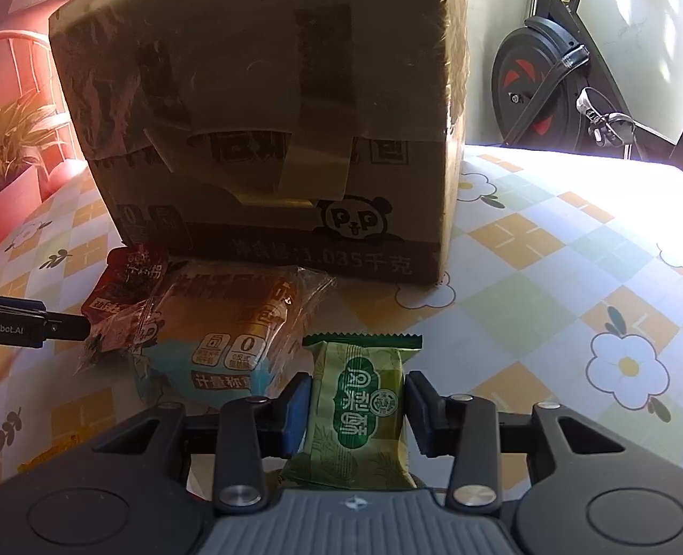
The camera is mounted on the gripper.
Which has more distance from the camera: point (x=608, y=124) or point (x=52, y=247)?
point (x=608, y=124)

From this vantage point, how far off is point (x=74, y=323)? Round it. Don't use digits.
twenty-three centimetres

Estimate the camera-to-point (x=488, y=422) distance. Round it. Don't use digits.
eight centimetres

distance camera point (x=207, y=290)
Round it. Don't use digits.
twenty-two centimetres

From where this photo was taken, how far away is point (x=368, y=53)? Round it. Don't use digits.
sixteen centimetres

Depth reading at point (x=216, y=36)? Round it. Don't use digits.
eighteen centimetres

